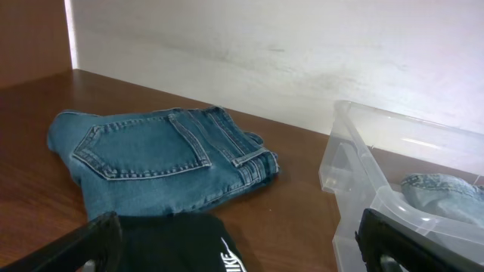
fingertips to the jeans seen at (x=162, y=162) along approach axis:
19.4 cm
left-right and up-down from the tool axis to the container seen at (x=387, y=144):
right 25.2 cm, then down 12.7 cm
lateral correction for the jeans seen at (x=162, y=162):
left
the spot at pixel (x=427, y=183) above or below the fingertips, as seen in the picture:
above
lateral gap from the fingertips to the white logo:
left 1.0 cm
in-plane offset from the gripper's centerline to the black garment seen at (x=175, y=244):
left 6.6 cm, then down 13.0 cm
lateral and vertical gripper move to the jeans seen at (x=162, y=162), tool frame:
left 10.2 cm, then down 9.5 cm
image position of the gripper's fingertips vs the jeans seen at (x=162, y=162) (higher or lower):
lower
